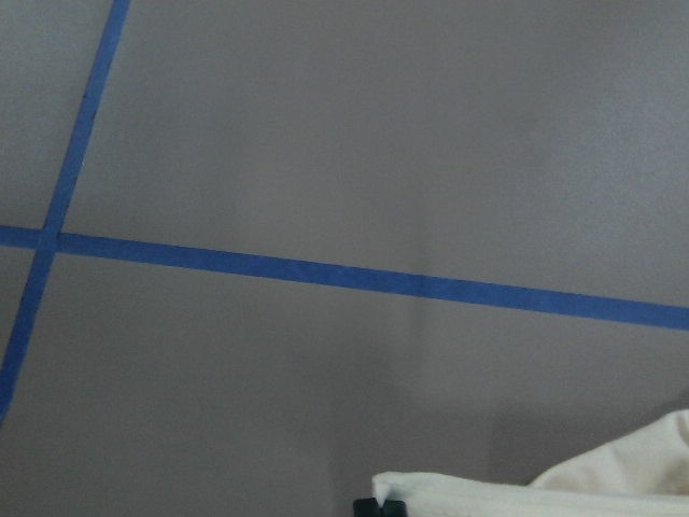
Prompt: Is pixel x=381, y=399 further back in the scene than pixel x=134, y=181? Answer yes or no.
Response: no

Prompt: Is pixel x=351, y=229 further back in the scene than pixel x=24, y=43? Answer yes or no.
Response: no

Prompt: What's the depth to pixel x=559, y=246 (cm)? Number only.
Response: 23

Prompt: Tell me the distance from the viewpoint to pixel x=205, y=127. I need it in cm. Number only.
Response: 26

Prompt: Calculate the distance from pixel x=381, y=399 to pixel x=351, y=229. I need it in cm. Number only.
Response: 8

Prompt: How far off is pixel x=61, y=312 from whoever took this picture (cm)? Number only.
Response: 23

